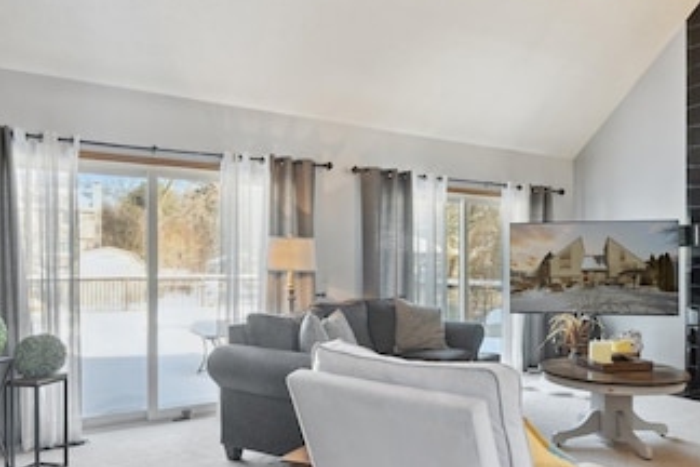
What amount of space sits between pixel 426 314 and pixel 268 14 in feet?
8.73

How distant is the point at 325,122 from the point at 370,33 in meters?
0.96

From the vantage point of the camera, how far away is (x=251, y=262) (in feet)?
18.1

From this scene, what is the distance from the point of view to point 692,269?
630 cm

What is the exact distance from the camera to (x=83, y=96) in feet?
16.5

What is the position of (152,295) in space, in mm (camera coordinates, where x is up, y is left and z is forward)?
(-493, 1508, 5245)

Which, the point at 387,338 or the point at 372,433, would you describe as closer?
the point at 372,433

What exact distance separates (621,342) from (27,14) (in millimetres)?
4410

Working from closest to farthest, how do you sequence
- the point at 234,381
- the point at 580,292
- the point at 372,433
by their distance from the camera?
the point at 372,433 < the point at 234,381 < the point at 580,292

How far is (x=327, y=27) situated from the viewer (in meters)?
5.30

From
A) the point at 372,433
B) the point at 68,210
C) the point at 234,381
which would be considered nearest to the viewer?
the point at 372,433

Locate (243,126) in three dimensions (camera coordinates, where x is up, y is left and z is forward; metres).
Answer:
(0.86, 0.86, 5.69)

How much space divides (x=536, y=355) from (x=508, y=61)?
10.3ft

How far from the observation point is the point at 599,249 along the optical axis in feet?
20.0

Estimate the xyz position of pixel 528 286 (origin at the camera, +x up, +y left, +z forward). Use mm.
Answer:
(-528, -1765, 6369)

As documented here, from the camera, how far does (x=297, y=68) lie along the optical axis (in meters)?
5.53

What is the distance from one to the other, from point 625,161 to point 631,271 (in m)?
1.78

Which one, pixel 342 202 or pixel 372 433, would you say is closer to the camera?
pixel 372 433

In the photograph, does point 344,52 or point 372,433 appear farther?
point 344,52

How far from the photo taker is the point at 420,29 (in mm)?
5589

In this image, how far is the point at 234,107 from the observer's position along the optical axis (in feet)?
18.6

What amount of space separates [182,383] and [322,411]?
366 centimetres

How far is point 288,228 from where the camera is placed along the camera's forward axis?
5624 mm
